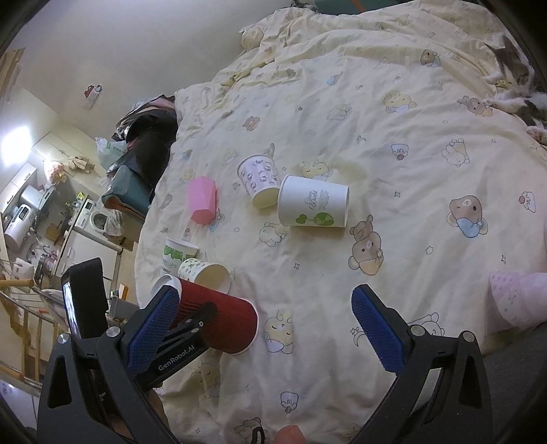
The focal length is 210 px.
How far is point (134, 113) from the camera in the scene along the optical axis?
1083mm

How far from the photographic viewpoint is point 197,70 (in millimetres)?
1227

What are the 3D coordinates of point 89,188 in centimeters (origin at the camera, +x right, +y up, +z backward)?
(-262.2, 57.4, -229.4)

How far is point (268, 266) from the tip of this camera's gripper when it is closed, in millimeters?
174

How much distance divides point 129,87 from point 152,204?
135.0 centimetres

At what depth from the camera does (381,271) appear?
19.9cm

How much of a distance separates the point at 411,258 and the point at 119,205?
78.9cm

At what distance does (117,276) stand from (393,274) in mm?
2922

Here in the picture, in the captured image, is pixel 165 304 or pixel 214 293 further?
pixel 214 293

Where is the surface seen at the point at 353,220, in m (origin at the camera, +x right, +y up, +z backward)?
(0.113, 0.008, -0.253)

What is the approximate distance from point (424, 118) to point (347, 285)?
285 millimetres

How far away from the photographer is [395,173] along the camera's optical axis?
235 mm

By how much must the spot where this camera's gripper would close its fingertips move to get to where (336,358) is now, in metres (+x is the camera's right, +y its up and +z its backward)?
(0.074, -0.100, -0.050)

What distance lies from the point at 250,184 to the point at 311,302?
0.669ft

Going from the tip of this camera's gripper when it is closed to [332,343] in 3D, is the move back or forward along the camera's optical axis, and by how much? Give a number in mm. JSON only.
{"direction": "forward", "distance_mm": 62}

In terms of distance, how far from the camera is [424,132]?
222 millimetres

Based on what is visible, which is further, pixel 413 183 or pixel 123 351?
pixel 413 183

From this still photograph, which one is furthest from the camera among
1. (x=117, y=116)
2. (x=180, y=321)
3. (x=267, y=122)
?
(x=117, y=116)

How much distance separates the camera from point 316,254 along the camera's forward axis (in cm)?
26.6

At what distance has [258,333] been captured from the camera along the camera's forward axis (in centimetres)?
24.9

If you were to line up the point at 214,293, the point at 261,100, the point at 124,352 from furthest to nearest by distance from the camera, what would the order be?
the point at 261,100 > the point at 214,293 > the point at 124,352

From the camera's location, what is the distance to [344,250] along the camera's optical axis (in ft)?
0.799

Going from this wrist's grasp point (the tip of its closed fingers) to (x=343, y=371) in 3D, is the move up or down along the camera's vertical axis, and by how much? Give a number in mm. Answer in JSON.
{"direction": "down", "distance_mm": 111}

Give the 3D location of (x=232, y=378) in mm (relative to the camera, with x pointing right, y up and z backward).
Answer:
(-44, -206, -230)

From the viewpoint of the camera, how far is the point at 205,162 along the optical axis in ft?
1.929

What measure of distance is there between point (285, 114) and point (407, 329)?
488 millimetres
